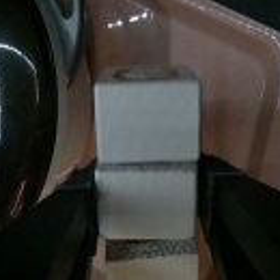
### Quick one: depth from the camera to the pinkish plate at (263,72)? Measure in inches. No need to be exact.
Approximately 7 inches.

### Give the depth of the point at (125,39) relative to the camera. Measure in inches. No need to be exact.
Approximately 7 inches.

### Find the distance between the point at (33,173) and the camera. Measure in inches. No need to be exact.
Approximately 5 inches.

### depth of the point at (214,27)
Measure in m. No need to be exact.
Approximately 0.17 meters.

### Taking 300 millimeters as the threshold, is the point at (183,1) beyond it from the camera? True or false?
False.

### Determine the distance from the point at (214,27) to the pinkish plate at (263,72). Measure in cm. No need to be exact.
Approximately 3 centimeters.

